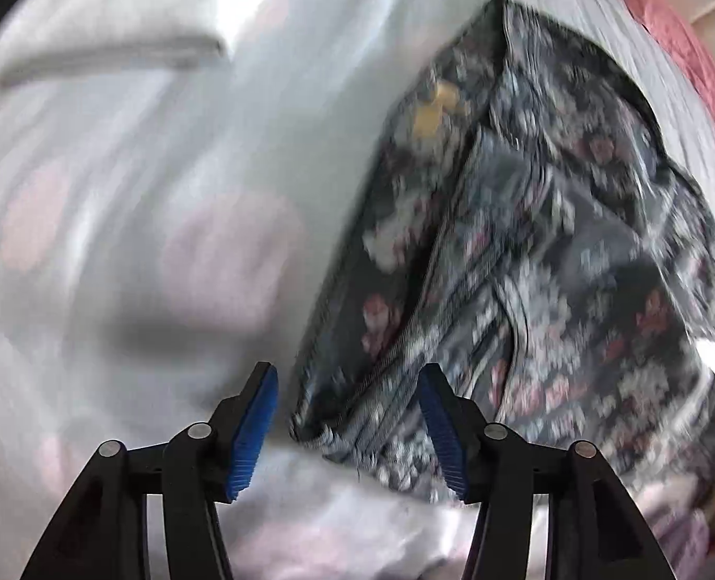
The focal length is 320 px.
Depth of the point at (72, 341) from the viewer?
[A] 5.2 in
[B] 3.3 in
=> [A]
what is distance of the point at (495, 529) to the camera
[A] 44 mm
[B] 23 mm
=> [A]
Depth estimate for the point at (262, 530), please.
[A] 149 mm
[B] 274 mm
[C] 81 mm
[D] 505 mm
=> [A]
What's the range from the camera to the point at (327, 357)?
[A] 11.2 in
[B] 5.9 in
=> [B]
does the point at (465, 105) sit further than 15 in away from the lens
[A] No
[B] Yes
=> [A]
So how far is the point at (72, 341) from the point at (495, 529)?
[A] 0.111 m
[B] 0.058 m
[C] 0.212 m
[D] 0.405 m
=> [C]
